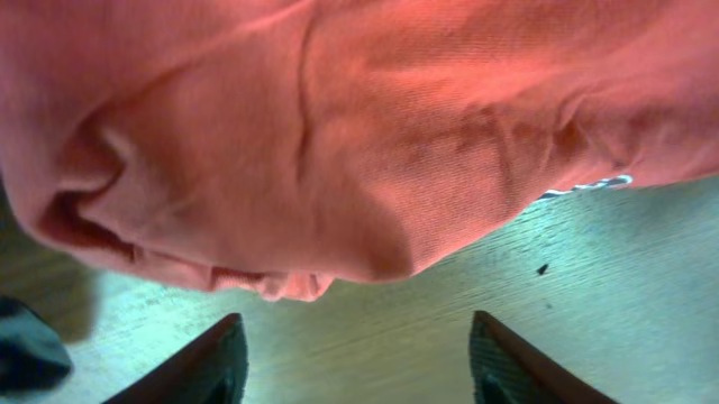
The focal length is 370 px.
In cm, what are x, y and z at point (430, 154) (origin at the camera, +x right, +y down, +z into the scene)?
(2.3, -1.6, 12.2)

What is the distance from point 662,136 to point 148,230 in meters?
0.18

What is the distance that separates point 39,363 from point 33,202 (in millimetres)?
75

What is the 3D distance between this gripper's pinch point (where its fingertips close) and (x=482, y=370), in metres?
0.03

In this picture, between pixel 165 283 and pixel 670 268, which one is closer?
pixel 165 283

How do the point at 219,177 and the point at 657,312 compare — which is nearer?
the point at 219,177

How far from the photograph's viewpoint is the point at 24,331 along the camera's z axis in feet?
0.42

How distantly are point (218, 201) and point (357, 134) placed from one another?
4.9 centimetres

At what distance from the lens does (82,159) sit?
0.10 meters

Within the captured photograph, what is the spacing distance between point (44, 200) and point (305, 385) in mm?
135

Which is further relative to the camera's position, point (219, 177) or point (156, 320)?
point (156, 320)

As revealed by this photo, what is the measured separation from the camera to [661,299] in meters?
0.20

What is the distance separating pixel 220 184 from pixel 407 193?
0.06 m

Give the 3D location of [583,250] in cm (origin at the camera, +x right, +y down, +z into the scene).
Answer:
(10.1, 2.2, 16.5)

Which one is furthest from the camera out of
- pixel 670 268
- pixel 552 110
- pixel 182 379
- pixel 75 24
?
pixel 670 268

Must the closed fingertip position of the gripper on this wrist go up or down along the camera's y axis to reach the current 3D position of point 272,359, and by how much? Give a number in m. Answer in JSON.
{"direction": "down", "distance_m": 0.039}

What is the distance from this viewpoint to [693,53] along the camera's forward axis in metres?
0.12

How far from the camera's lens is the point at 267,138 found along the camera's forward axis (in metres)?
0.11

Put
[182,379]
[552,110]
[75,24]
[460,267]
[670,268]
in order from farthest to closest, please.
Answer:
[670,268] → [460,267] → [552,110] → [75,24] → [182,379]

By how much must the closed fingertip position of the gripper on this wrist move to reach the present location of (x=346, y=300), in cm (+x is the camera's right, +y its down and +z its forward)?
(-0.6, 0.8, 6.1)

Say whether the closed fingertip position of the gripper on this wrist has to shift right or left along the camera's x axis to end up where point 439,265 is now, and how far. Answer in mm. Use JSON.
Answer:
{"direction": "right", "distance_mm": 34}

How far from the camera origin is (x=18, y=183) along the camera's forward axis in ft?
0.33

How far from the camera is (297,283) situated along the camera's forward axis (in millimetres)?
137

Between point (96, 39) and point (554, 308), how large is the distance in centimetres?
21.1

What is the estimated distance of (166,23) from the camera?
0.09m

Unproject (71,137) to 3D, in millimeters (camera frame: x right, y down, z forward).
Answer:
(-80, -18, 100)

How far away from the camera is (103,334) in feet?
0.47
